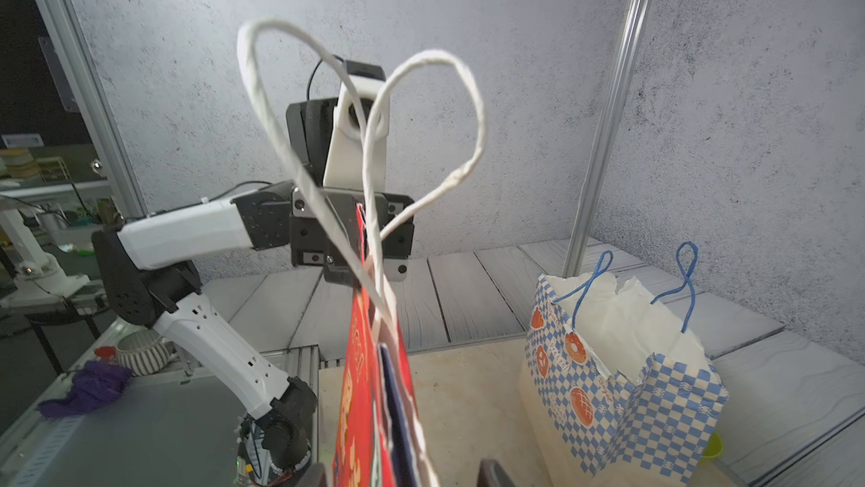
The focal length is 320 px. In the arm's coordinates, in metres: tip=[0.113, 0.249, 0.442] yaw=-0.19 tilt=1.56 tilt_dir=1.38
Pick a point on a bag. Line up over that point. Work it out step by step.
Bag: pixel (623, 393)
Where the gripper would land: (409, 468)
Offset right in the picture ≈ 0.254 m
Offset up in the picture ≈ 0.219 m
Picture right, in the arm's axes = (cos(yaw), sin(yaw)) = (cos(-0.19), sin(-0.19)) = (0.982, -0.189)
Picture up, in the arm's axes = (-sin(yaw), cos(yaw)) = (0.189, 0.982)
Move = offset right × picture right + offset up × picture up = 0.254 × (0.982, -0.189) + 0.219 × (0.189, 0.982) = (0.291, 0.167) m
Target = tip + move = (0.113, 0.249) + (0.291, 0.167) = (0.404, 0.416) m
Distance to move = √(0.291² + 0.167²) = 0.336 m
Lined up already (within 0.02 m)? 0.336 ≥ 0.02, so no
